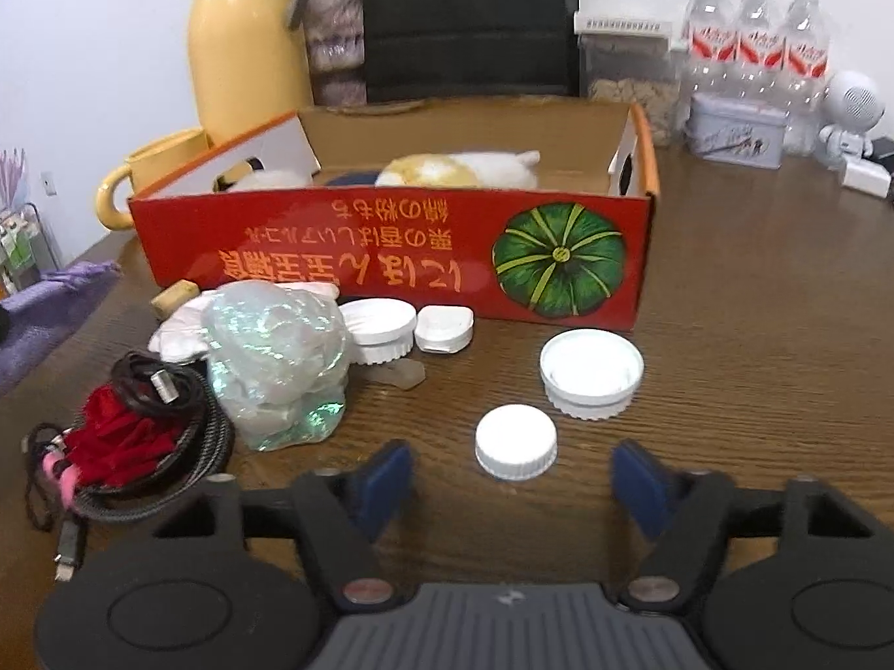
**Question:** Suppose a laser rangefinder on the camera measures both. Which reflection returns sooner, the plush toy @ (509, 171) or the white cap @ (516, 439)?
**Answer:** The white cap

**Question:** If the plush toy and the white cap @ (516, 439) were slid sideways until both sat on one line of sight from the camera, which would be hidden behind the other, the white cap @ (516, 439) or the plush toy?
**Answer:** The plush toy

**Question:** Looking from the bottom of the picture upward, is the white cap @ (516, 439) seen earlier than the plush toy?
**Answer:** Yes

